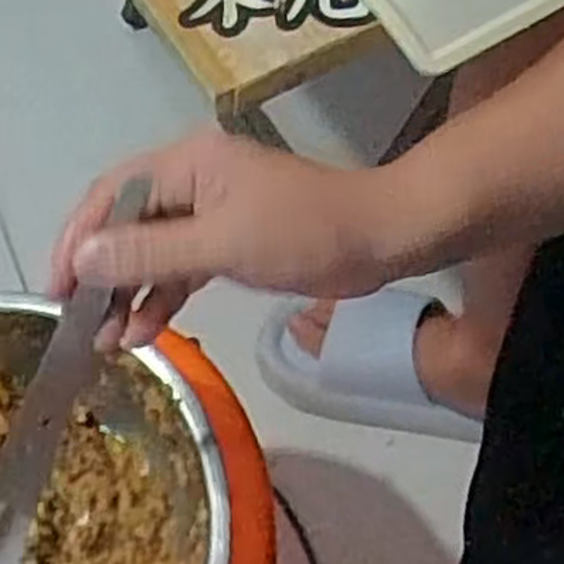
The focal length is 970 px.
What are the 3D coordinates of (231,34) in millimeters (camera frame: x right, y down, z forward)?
(-19, -94, 364)

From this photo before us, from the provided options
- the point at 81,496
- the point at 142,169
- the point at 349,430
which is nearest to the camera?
the point at 142,169

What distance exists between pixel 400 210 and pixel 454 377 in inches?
17.60

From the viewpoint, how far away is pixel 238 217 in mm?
348

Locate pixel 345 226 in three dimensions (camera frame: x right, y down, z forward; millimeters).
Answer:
(23, -21, 354)

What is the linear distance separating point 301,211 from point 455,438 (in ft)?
1.680

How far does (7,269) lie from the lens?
101.6 cm

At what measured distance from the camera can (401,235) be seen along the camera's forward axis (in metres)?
0.358

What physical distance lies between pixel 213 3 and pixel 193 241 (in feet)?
0.320

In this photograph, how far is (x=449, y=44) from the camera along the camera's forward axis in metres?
0.361

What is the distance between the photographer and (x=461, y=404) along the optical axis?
31.28 inches

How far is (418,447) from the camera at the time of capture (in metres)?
0.825

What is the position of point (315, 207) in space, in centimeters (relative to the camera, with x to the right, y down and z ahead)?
(1.2, -2.7, 35.3)

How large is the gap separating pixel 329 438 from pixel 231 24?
52.3 cm

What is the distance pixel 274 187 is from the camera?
0.352m

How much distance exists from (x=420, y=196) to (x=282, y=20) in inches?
3.38

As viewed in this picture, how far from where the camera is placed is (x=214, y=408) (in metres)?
0.526

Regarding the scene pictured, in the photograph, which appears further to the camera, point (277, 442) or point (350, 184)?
point (277, 442)

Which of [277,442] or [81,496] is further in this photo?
[277,442]

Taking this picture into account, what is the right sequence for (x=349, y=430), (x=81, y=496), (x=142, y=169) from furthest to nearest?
1. (x=349, y=430)
2. (x=81, y=496)
3. (x=142, y=169)

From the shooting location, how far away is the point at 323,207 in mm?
353

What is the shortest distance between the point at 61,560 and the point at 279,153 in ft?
0.780
